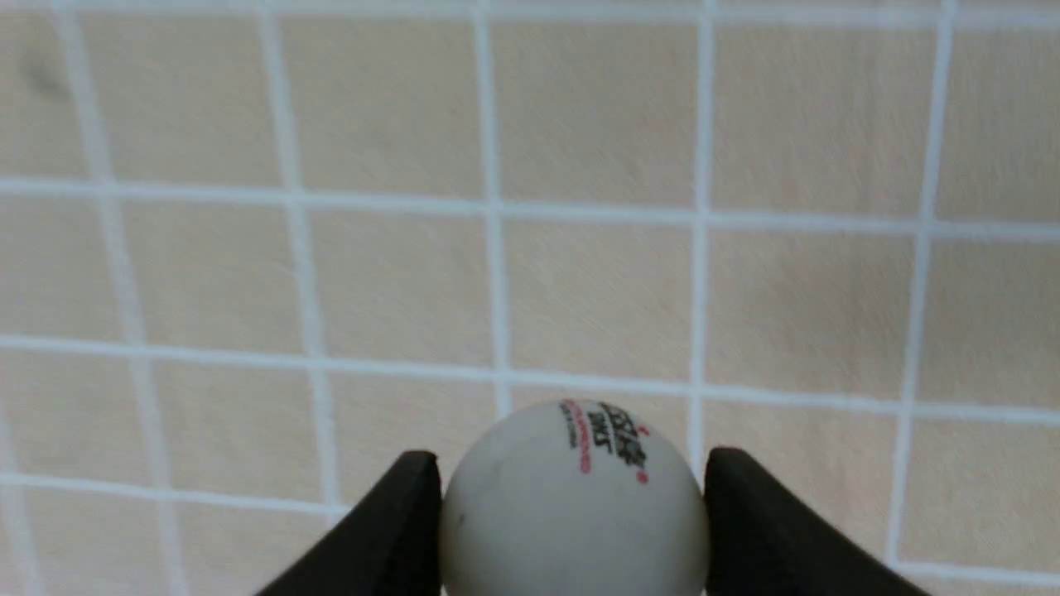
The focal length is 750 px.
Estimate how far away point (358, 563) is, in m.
0.084
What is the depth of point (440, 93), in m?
0.173
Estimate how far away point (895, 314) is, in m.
0.175
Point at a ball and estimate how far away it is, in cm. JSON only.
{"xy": [575, 511], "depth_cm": 9.5}
